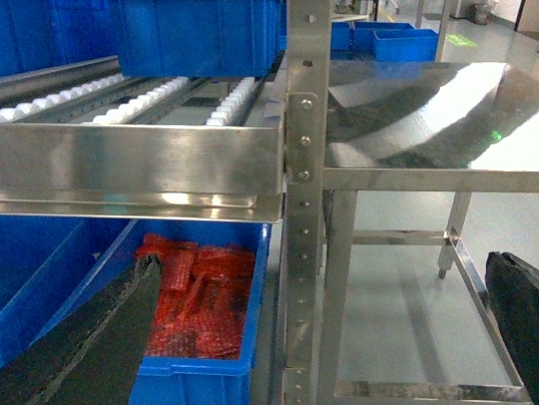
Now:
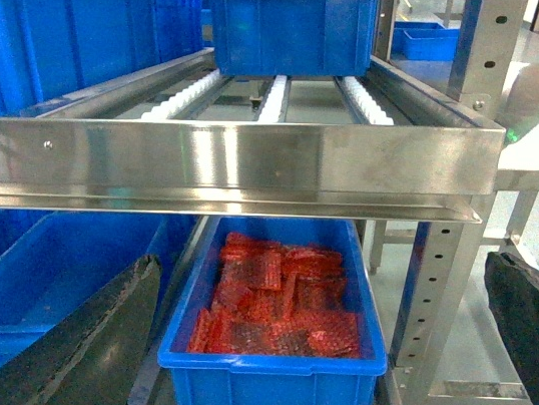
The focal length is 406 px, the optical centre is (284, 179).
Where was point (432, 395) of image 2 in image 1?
[338, 395]
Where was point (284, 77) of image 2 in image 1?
[182, 79]
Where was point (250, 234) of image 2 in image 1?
[169, 234]
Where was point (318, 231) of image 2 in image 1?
[238, 232]
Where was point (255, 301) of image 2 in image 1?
hidden
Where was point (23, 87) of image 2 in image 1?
out of view
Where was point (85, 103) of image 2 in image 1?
out of view
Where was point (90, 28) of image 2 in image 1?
out of view
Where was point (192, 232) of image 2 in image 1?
[120, 233]
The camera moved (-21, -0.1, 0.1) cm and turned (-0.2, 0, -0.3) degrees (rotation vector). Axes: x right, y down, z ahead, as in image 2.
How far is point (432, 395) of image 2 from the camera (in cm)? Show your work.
Match in image 1: (338, 395)
Lens distortion: small
Without the rotation = (338, 395) rotated by (0.2, 0, 0.3) degrees = (337, 393)
Parallax in x = 337 - 432 = -95 px
Pixels from centre = 337 - 284 = 53 px
Depth = (focal length × move right - pixels from centre × move ahead) / parallax = (406 × (-21) - 53 × 0.1) / (-95) = (-8526 - 5.3) / (-95) = -8531.3 / (-95) = 89.8 cm
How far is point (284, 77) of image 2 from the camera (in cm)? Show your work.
Match in image 1: (182, 79)
Lens distortion: small
Without the rotation = (182, 79) rotated by (0.2, 0, 0.3) degrees = (182, 77)
Parallax in x = 182 - 284 = -102 px
Pixels from centre = 182 - 284 = -102 px
Depth = (focal length × move right - pixels from centre × move ahead) / parallax = (406 × (-21) - (-102) × 0.1) / (-102) = (-8526 - (-10.2)) / (-102) = -8515.8 / (-102) = 83.5 cm
